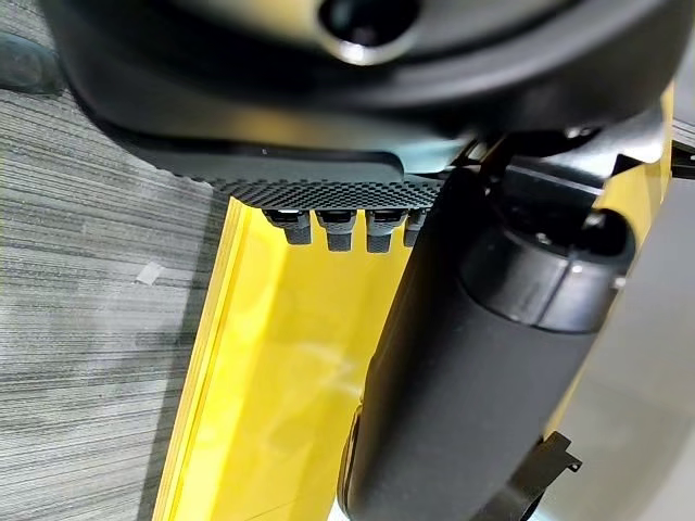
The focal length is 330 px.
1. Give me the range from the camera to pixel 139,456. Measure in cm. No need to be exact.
65 centimeters
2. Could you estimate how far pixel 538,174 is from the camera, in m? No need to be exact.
0.05 meters
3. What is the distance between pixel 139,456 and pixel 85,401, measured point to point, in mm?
172 millimeters
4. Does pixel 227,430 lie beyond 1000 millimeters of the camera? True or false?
False
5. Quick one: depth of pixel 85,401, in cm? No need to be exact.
56 centimeters
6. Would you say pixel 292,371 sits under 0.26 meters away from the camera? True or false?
False
